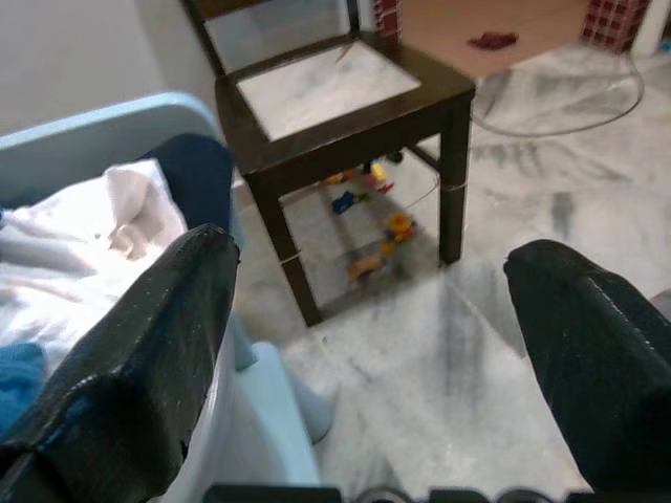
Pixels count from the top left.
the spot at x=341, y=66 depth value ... 0.776m.
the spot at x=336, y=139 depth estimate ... 0.599m.
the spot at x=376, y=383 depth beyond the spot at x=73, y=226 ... 0.490m.
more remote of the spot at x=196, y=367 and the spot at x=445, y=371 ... The spot at x=445, y=371.
